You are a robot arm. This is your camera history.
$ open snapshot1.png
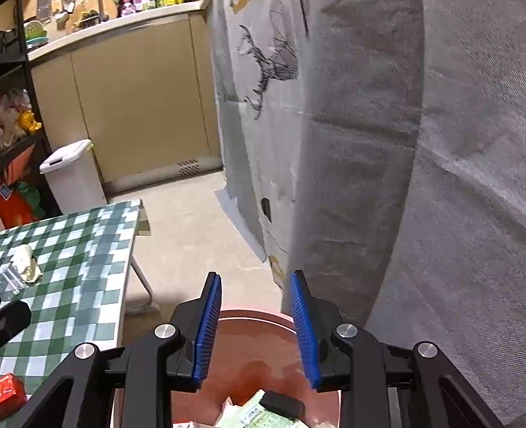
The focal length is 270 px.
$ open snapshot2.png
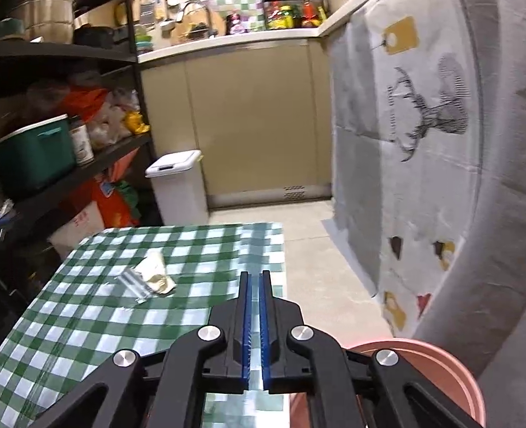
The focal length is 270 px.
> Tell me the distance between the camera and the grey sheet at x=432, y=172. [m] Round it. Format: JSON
{"result_m": 0.40}
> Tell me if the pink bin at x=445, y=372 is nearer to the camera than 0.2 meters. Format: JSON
{"result": false}
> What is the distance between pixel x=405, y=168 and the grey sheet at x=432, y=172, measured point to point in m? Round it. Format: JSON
{"result_m": 0.09}
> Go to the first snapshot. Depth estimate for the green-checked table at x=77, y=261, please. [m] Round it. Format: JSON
{"result_m": 0.37}
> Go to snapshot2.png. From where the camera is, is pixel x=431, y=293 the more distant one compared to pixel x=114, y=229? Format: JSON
{"result": false}
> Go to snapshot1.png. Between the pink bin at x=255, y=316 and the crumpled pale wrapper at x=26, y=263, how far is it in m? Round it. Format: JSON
{"result_m": 0.38}
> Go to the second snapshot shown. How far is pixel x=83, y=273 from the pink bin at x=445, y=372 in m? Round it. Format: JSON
{"result_m": 0.64}
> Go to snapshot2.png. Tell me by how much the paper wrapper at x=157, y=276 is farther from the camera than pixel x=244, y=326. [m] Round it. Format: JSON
{"result_m": 0.32}
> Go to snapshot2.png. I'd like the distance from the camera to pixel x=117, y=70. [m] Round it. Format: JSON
{"result_m": 0.99}
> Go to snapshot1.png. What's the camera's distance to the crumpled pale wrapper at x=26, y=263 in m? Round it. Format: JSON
{"result_m": 0.31}
